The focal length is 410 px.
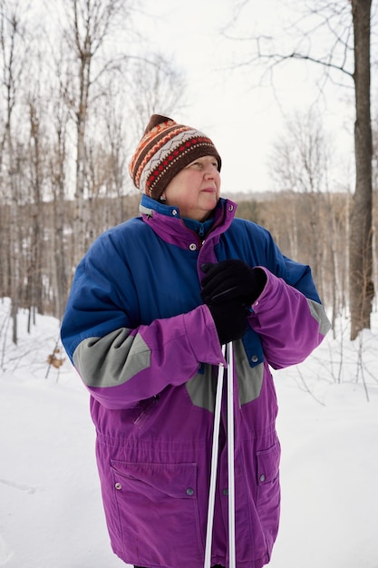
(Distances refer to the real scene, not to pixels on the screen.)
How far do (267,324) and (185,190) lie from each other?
512 mm

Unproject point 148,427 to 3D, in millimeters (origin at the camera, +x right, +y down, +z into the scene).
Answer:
(-117, 412, 1177)

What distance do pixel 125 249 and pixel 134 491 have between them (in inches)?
28.1

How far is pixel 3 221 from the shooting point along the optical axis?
2102 cm

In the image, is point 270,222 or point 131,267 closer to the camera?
point 131,267

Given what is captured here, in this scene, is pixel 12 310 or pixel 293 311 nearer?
pixel 293 311

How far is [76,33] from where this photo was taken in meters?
8.52

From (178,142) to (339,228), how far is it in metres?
29.0

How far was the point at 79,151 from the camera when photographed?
8.91 meters

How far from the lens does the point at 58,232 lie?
16.6m

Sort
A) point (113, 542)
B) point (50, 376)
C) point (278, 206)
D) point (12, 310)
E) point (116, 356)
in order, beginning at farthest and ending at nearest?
point (278, 206), point (12, 310), point (50, 376), point (113, 542), point (116, 356)

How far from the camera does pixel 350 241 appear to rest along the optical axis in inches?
259

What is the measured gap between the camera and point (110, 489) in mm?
1247

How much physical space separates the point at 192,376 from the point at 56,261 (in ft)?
57.5

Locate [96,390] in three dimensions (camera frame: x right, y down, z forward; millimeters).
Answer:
(-250, 288, 1112)

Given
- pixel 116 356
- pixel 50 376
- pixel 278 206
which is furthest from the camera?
pixel 278 206

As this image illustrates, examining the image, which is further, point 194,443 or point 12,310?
point 12,310

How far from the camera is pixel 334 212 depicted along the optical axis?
82.5 feet

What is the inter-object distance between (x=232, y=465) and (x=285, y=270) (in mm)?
675

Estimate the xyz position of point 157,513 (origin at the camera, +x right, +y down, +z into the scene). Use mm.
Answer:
(-91, 659, 1183)

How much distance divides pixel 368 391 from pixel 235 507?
309 cm

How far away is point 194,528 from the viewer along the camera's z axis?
46.3 inches

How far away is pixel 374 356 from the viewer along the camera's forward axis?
5.32 metres
